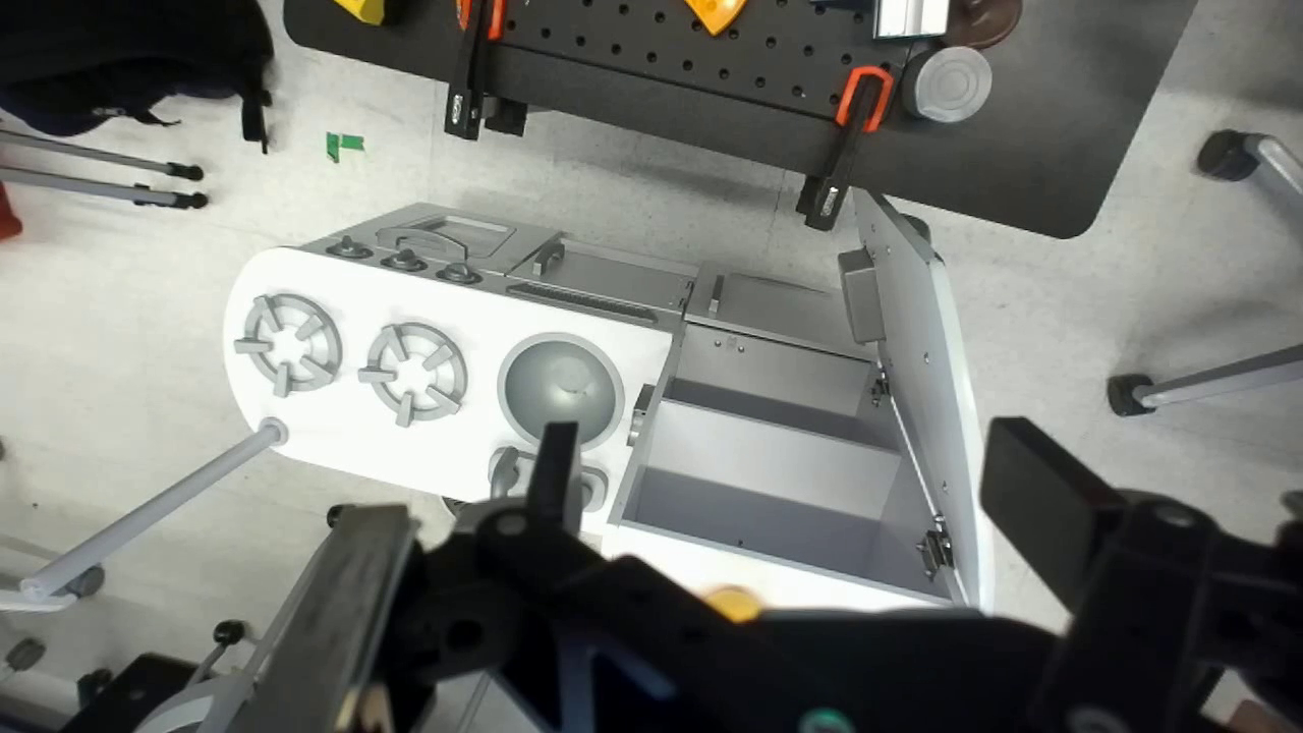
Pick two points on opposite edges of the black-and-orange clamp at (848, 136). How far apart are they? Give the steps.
Actual size ~ 11.0 cm
Edge pixels: (811, 227), (878, 68)
Size in the image = sqrt((878 - 811)**2 + (227 - 68)**2) = 173 px
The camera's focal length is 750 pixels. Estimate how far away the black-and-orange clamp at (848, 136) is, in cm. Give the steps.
Depth = focal length * actual size / size in the image = 750 * 11.0 / 173 = 47.7 cm
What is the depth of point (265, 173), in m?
1.386
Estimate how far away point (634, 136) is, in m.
1.262
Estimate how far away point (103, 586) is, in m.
1.894
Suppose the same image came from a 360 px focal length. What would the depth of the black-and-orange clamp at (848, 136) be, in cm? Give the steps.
Depth = focal length * actual size / size in the image = 360 * 11.0 / 173 = 22.9 cm
